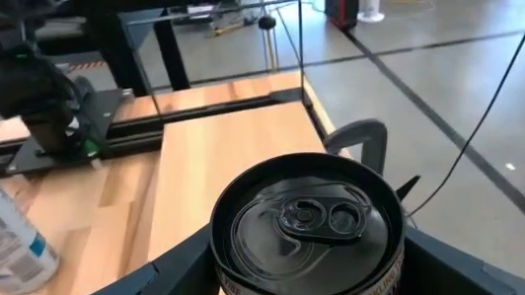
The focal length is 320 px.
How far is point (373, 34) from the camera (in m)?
3.01
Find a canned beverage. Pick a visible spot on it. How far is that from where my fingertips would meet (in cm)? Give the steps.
Where the fingertips would meet: pixel (310, 233), depth: about 10.9 cm
Canned beverage: pixel (309, 217), depth: about 9.1 cm
Forward = object depth - fingertip depth = 9.1 - 10.9 = -1.8 cm
Right of the fingertips: about -0.2 cm
Down from the fingertips: about -0.8 cm
Straight-line distance = sqrt(forward^2 + right^2 + down^2) = sqrt((-1.8)^2 + (-0.2)^2 + (-0.8)^2) = 2.0 cm
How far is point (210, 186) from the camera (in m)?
0.35
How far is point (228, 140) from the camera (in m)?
0.41
